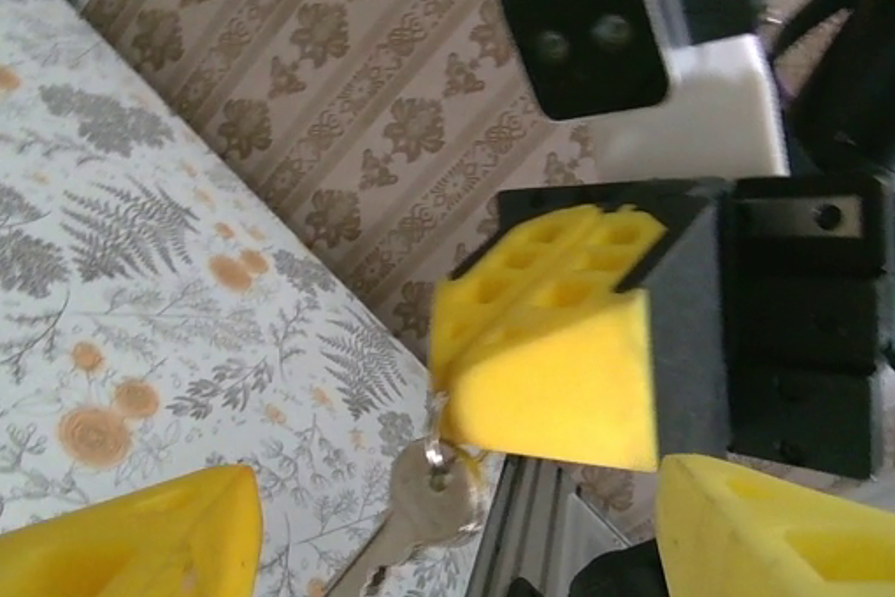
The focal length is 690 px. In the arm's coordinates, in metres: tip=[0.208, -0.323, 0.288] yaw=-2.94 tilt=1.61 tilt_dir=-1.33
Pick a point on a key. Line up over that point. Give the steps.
Key: at (437, 506)
Spot straight below the gripper: below the picture
Gap right in the picture ≈ 0.011 m
Gap up in the picture ≈ 0.021 m
Picture right, in the arm's axes = (cos(yaw), sin(yaw)) = (cos(-2.94), sin(-2.94)) = (-0.980, -0.200)
Picture up, in the arm's axes = (-sin(yaw), cos(yaw)) = (0.200, -0.980)
Move = gap right × picture right + gap up × picture up = 0.011 × (-0.980, -0.200) + 0.021 × (0.200, -0.980) = (-0.007, -0.023) m
Target = tip + move = (0.208, -0.323) + (-0.007, -0.023) = (0.201, -0.346) m
Length of the move = √((-0.007)² + (-0.023)²) = 0.024 m
Lined up before the move (within 0.02 m)? 0.024 ≥ 0.02, so no
